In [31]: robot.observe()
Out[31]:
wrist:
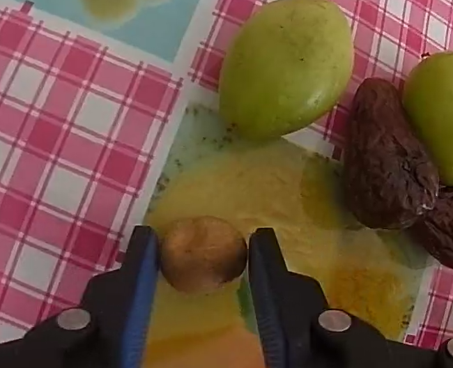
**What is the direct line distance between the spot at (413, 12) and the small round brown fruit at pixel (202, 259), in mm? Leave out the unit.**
142

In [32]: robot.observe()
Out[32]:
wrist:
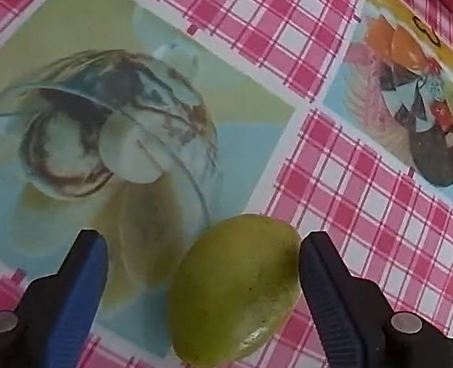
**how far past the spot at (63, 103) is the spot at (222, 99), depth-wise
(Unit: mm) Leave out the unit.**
23

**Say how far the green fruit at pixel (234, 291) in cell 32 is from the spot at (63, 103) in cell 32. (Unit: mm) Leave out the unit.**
88

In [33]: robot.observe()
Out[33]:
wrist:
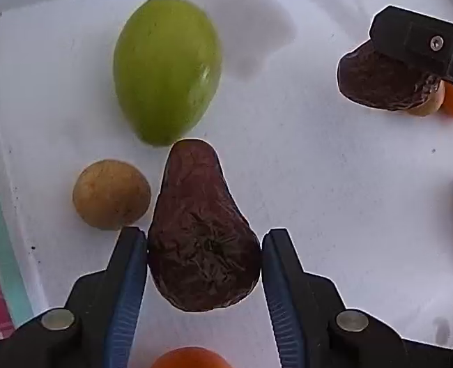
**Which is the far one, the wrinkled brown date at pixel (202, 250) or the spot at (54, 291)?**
spot at (54, 291)

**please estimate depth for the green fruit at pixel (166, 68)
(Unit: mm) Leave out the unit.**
133

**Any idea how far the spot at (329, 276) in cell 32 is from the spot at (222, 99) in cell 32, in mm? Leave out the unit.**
90

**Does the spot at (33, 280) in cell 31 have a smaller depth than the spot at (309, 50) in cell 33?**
Yes.

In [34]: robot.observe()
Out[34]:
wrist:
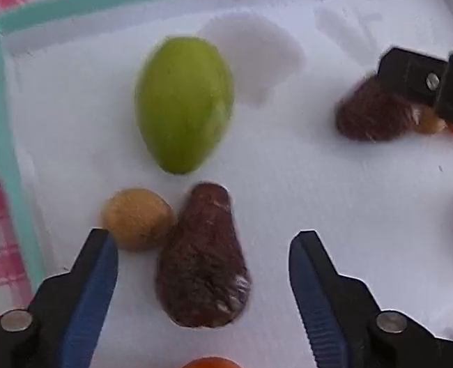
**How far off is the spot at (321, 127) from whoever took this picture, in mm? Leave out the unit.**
198

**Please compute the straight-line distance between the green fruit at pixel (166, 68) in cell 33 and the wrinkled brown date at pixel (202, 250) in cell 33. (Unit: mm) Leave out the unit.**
59

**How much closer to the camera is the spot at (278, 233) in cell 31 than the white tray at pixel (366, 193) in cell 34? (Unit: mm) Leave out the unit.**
56

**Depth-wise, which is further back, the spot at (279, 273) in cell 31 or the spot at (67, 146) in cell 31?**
spot at (67, 146) in cell 31

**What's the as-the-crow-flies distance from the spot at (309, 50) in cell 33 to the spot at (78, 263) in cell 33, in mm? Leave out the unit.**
137

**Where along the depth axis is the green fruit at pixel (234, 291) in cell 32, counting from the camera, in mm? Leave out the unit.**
120

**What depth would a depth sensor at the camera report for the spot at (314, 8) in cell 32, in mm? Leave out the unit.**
190

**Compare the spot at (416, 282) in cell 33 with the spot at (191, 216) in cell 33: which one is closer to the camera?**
spot at (191, 216) in cell 33

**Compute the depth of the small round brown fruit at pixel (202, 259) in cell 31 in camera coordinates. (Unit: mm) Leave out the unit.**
120

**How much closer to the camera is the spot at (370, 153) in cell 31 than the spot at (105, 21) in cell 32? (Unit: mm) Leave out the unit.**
26

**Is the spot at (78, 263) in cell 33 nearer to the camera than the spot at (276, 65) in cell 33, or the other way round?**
spot at (78, 263) in cell 33

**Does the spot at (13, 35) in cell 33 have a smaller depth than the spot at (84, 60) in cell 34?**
Yes.

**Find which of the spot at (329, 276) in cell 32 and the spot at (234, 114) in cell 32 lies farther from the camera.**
spot at (234, 114) in cell 32

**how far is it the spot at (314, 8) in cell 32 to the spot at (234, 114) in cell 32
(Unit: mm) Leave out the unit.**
73

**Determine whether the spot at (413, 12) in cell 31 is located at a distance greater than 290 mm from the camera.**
No.

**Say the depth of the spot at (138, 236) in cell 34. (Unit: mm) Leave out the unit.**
148

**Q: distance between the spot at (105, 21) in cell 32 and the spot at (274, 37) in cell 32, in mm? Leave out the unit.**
74

